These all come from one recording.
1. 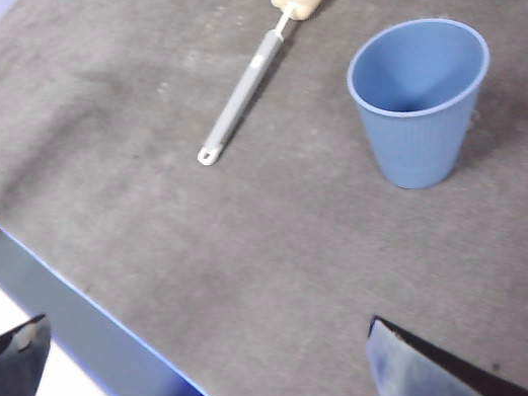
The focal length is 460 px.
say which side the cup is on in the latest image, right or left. right
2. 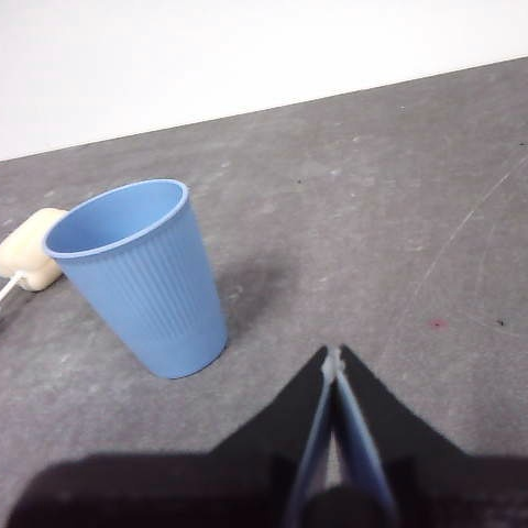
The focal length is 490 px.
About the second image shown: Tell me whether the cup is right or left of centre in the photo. left
